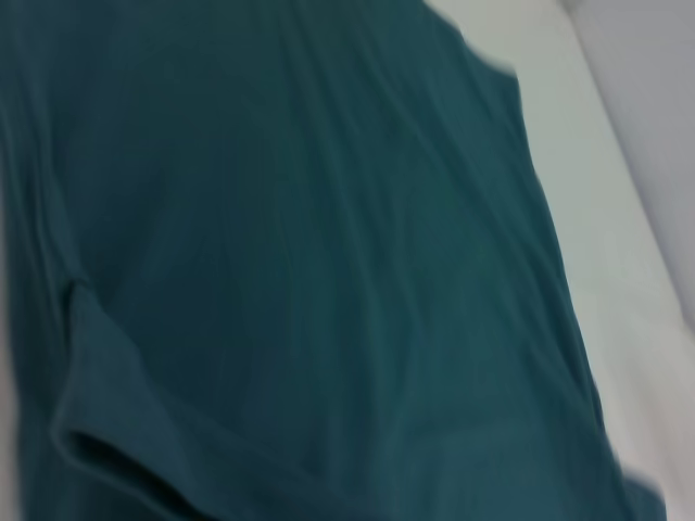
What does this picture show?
A slightly blurry close-up of a plain dark teal garment, apparently a shirt, with a sleeve visible, spread out on a pale surface.

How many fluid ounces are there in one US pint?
16 fluid ounces

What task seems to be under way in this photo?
Probably folding or flattening clothing

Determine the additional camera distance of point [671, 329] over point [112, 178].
approx. 488 mm

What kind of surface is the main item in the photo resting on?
It is lying on a plain, pale, whitish surface.

